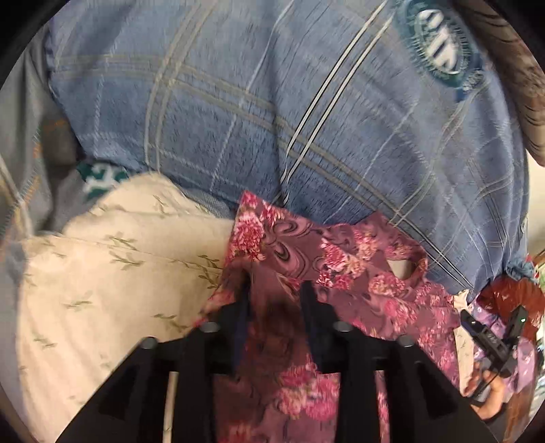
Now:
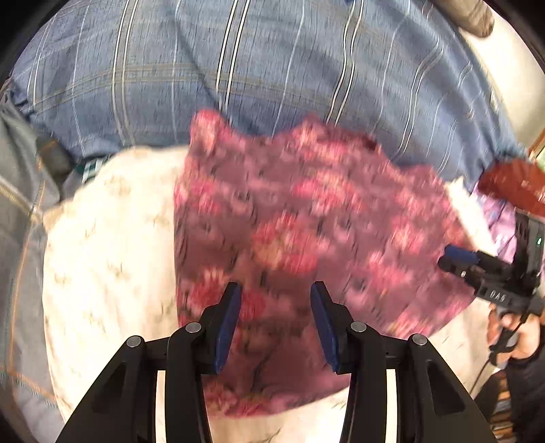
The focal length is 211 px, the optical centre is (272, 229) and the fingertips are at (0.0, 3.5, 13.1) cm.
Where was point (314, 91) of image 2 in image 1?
[387, 193]
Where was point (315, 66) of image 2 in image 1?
[400, 166]
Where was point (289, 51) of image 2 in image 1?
[384, 137]
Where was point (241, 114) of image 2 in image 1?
[301, 193]
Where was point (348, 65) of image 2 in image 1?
[431, 175]
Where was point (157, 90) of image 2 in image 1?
[212, 117]
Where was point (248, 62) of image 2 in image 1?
[338, 132]
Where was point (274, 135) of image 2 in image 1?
[324, 224]
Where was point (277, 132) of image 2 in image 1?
[329, 223]
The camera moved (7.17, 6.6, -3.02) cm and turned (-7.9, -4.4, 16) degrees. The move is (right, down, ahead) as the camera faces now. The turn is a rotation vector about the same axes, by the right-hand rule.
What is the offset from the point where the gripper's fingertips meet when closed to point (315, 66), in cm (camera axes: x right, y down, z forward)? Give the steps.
Same point in image 1: (400, 166)
Lens distortion: too large to triangulate
Depth by eye: about 19.2 cm
Right of the camera: about 5.2 cm
Down from the camera: about -19.3 cm
From the fingertips = (right, down, depth) - fingertips = (5.2, -19.3, 19.2) - (0.0, 3.5, 13.1) = (5.2, -22.8, 6.1) cm
Would closing now pinch that exact spot? no
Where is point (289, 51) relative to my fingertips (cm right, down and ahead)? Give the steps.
Same point in image 1: (384, 137)
Lens distortion: too large to triangulate
Depth by eye: about 17.9 cm
Right of the camera: about 2.0 cm
Down from the camera: about -20.7 cm
From the fingertips = (right, down, depth) - fingertips = (2.0, -20.7, 17.9) - (0.0, 3.5, 13.1) = (2.0, -24.2, 4.8) cm
Would closing now pinch that exact spot? no
